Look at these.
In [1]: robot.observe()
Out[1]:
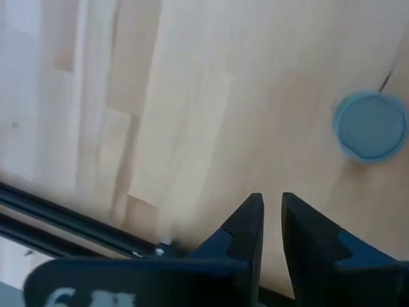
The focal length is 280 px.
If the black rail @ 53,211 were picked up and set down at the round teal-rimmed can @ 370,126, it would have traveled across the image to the right.
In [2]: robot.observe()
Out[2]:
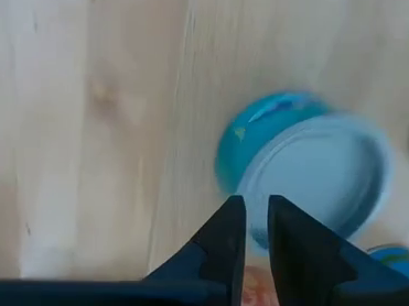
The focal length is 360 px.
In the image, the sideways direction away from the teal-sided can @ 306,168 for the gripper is left.
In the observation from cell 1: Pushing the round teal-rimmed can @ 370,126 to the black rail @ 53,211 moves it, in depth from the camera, farther
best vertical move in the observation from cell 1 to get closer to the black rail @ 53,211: down
